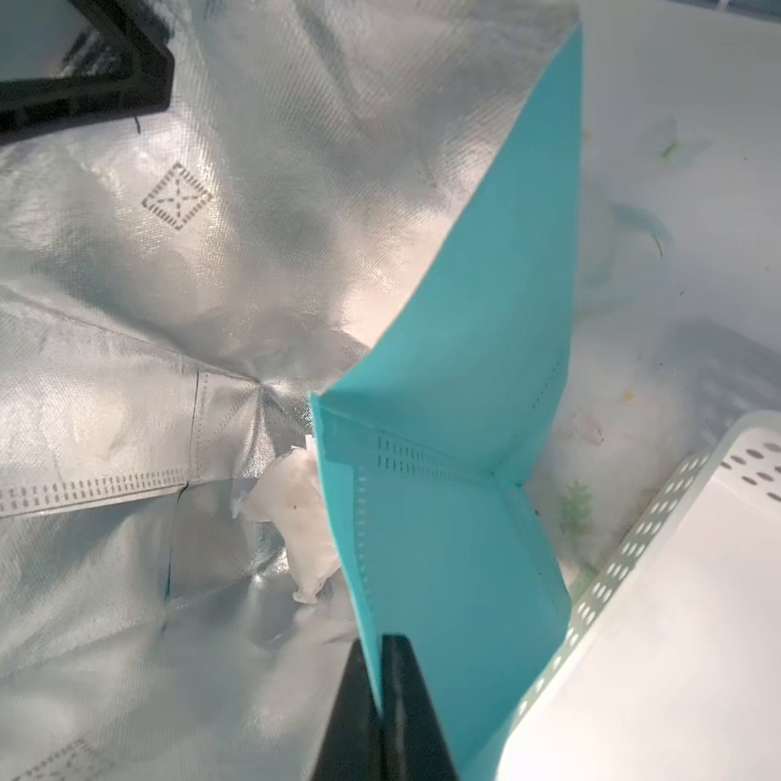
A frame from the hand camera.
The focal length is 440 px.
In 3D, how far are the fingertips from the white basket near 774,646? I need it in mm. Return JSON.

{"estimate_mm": 305}

